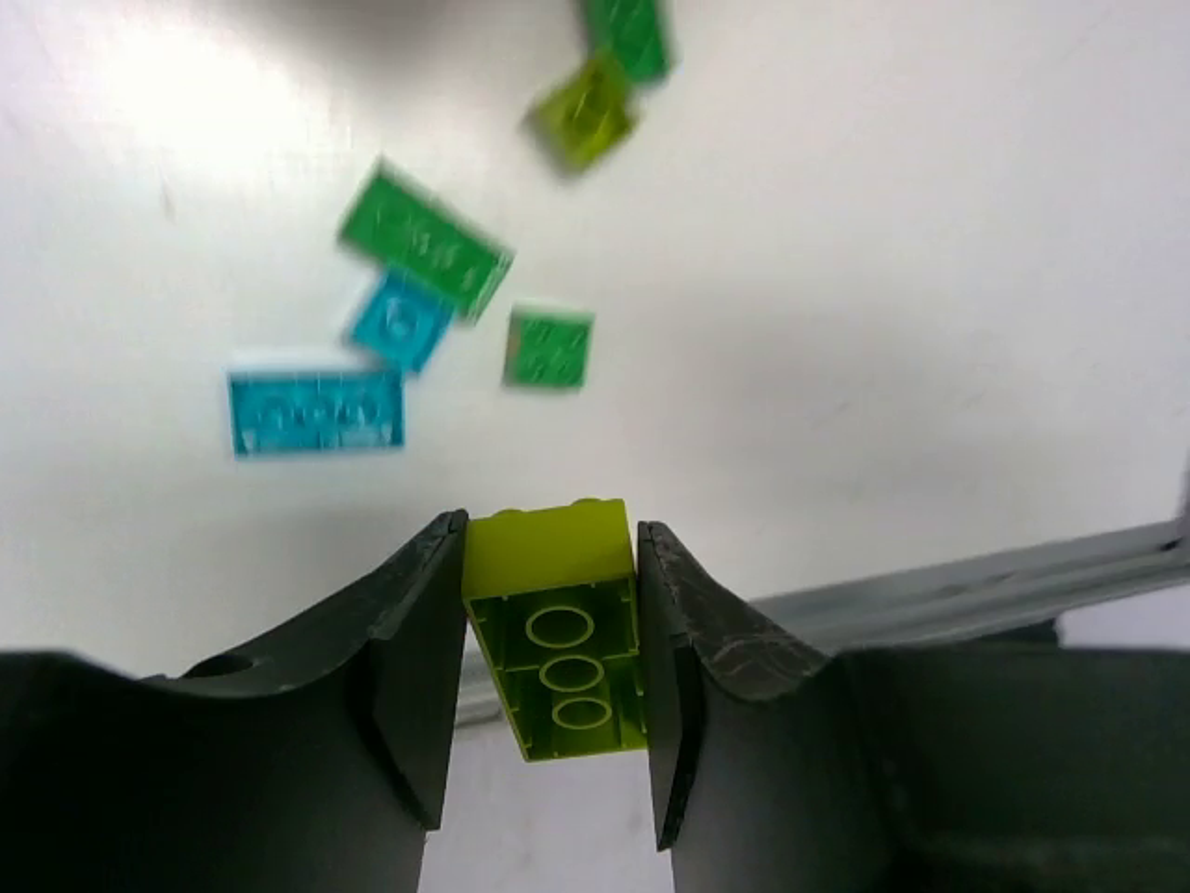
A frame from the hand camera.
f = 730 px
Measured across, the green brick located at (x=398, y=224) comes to 1.2 inches.
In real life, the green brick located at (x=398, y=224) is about 2.5 inches long.
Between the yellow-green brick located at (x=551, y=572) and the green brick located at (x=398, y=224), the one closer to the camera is the yellow-green brick.
